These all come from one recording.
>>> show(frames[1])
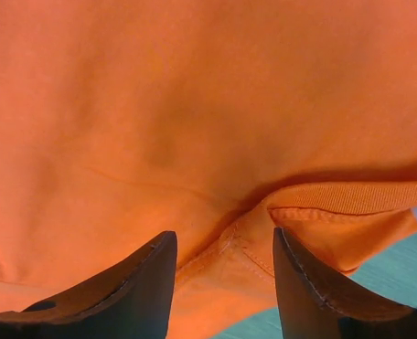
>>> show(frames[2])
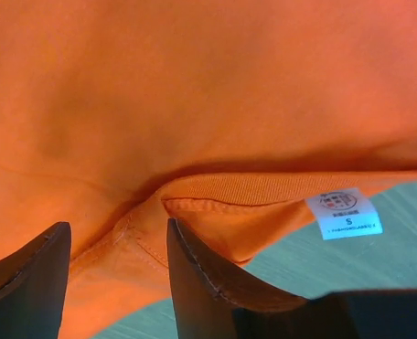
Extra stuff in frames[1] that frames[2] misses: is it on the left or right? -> left
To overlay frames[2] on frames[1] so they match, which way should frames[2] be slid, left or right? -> right
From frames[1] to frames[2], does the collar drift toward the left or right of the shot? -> left
